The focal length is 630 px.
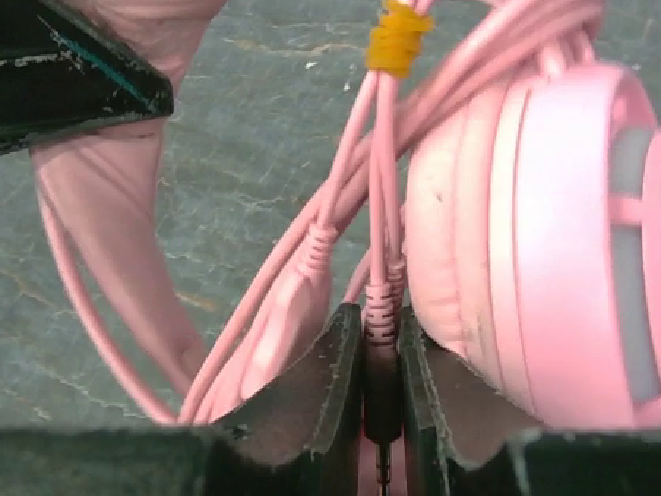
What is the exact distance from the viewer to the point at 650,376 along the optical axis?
0.102 meters

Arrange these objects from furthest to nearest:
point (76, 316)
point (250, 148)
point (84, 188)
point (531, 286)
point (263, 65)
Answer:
1. point (263, 65)
2. point (250, 148)
3. point (76, 316)
4. point (84, 188)
5. point (531, 286)

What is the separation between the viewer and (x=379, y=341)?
4.72 inches

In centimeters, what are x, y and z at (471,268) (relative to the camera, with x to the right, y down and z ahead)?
(2.5, 0.4, 10.9)

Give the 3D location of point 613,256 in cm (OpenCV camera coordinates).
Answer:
(4.7, 0.1, 10.1)

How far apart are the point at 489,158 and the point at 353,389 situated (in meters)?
0.047

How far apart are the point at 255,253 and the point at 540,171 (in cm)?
36.9

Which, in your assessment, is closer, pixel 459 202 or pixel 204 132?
pixel 459 202

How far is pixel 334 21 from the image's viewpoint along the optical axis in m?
0.585

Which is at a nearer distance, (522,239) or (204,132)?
(522,239)

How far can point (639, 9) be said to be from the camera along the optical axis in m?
0.505

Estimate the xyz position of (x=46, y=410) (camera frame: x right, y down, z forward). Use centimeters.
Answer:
(-18.7, 10.8, 43.7)

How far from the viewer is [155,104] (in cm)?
21.0

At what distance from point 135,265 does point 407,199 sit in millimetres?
117

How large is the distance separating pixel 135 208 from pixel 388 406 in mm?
127

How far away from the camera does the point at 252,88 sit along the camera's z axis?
0.561 metres

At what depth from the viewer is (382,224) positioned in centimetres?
12.0

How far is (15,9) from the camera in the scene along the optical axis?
0.569 feet

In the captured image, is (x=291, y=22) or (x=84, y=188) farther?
(x=291, y=22)

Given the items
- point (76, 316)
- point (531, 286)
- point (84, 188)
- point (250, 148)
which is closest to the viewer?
point (531, 286)

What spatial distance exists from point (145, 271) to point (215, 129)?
35.2 cm

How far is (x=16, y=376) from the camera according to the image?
458 millimetres

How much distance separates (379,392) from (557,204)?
4.7 cm
